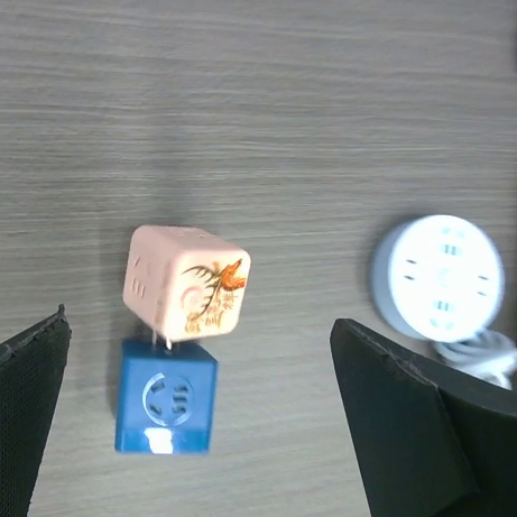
**Setting something down next to the round white socket @ 435,275 but not between the pale pink cube socket @ 186,275 and the round white socket @ 435,275, which side of the round white socket @ 435,275 should it go, right or left?**
Right

**From the camera's view, the space between the pale pink cube socket @ 186,275 and the round white socket @ 435,275 lies on which side of the pale pink cube socket @ 186,275, right or left?**
Right

